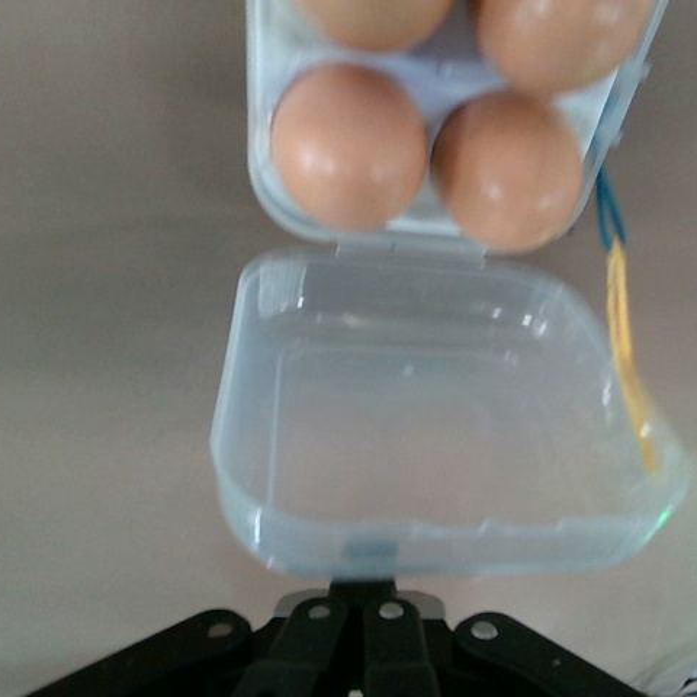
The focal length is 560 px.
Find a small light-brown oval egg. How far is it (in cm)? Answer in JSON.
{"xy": [552, 47], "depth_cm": 13.0}
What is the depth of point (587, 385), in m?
0.17
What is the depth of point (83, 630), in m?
0.40
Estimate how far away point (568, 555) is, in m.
0.12
